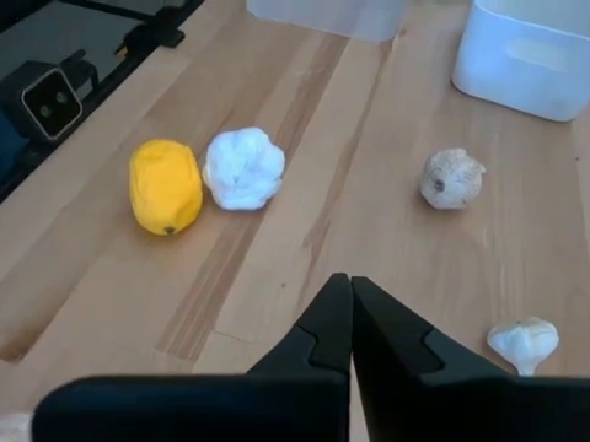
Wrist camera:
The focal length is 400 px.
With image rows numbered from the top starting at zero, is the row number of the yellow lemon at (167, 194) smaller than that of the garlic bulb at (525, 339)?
Yes.

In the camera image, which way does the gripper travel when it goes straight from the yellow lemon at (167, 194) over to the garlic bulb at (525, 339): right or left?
Right.

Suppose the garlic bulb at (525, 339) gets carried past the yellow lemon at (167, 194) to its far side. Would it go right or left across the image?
Left.

